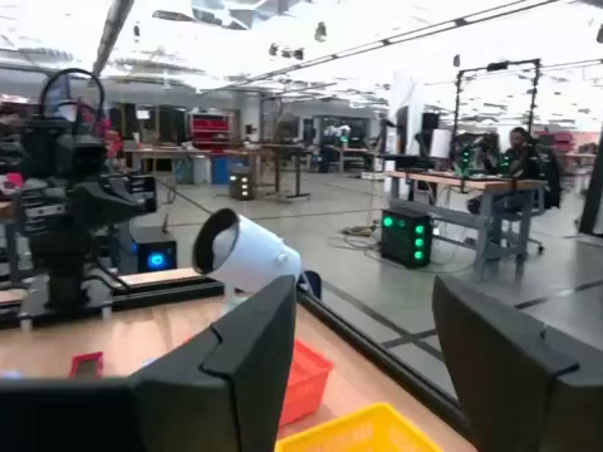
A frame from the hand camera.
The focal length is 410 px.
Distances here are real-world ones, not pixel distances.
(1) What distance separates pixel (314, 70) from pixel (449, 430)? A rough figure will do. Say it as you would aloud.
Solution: Five hundred seventy-two centimetres
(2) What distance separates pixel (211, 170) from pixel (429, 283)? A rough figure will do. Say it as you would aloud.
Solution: Four hundred seven centimetres
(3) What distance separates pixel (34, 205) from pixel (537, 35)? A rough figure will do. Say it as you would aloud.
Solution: Five hundred fifty-seven centimetres
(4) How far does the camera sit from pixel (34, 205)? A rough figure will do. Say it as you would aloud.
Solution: Fifty centimetres
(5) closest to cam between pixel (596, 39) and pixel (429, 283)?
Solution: Pixel (429, 283)
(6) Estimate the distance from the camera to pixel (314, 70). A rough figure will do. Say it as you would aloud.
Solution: Five hundred sixty-two centimetres
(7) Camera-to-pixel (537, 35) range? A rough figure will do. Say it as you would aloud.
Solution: Four hundred fifty-seven centimetres
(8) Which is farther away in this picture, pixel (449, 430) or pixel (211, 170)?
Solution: Pixel (211, 170)
